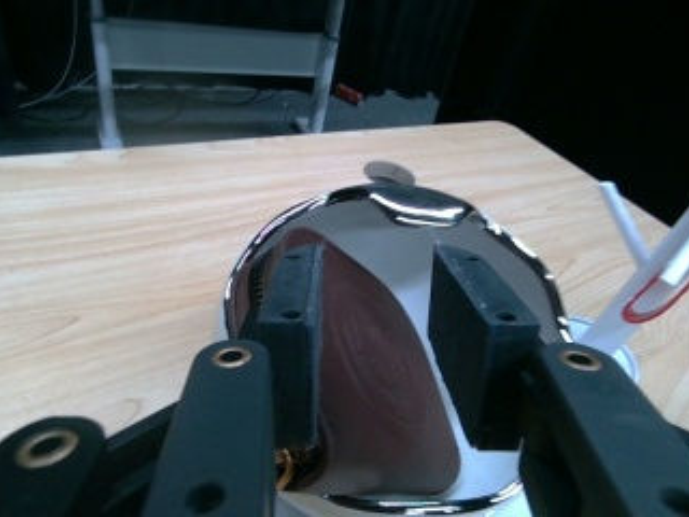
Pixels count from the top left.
**Question:** For this image, determine the depth of the red paper clip at (x=675, y=283). (Unit: mm) Use a full sentence.
**Answer:** The z-distance from the camera to the red paper clip at (x=675, y=283) is 198 mm.

**Question:** For this image, determine the depth of the shiny metal bowl at (x=414, y=205). (Unit: mm) Use a full sentence.
**Answer:** The z-distance from the camera to the shiny metal bowl at (x=414, y=205) is 176 mm.

**Question:** For this image, determine the depth of the surface at (x=487, y=128). (Unit: mm) Use a full sentence.
**Answer:** The z-distance from the camera to the surface at (x=487, y=128) is 582 mm.

**Question:** For this image, determine the depth of the surface at (x=599, y=233). (Unit: mm) Use a full sentence.
**Answer:** The z-distance from the camera to the surface at (x=599, y=233) is 438 mm.

